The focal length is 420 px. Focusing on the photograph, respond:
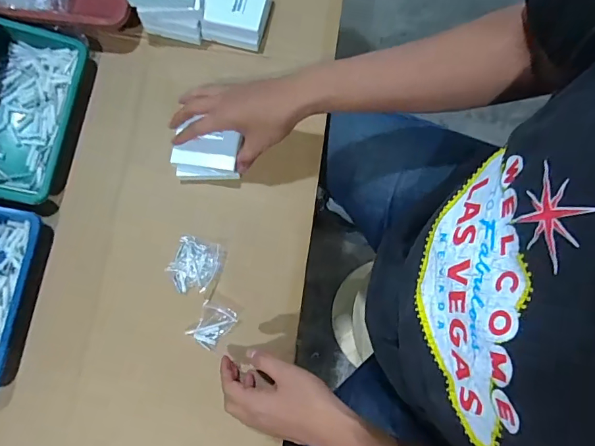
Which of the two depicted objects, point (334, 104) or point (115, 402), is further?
point (115, 402)

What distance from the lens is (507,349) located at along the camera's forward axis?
0.277 m

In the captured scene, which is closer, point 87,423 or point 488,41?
point 488,41

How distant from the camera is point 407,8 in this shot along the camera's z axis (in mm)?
1525

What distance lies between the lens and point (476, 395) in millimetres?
312

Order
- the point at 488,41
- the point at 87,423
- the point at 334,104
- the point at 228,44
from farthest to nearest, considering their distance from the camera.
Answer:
the point at 228,44 → the point at 87,423 → the point at 334,104 → the point at 488,41

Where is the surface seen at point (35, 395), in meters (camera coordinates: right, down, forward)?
(-0.343, 0.225, 0.541)

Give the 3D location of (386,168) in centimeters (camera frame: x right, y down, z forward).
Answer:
(13.6, -8.4, 65.8)

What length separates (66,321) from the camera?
0.570m

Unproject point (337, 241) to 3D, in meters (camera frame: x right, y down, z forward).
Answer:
(0.118, 0.053, 1.267)

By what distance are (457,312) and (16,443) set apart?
55.1 centimetres

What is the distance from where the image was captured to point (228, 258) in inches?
22.65

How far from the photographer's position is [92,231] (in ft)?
1.882

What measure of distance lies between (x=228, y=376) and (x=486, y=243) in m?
0.325

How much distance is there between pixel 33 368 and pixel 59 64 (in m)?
0.419

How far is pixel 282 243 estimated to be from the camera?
0.583 metres

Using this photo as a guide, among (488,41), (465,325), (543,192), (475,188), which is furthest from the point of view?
(488,41)

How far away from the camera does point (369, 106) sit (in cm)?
48.3

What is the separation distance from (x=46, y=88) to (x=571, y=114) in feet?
2.030

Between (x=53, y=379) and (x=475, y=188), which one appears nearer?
(x=475, y=188)

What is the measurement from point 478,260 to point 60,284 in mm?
529

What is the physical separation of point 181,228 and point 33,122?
10.04 inches

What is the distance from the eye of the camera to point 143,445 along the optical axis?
52.3cm
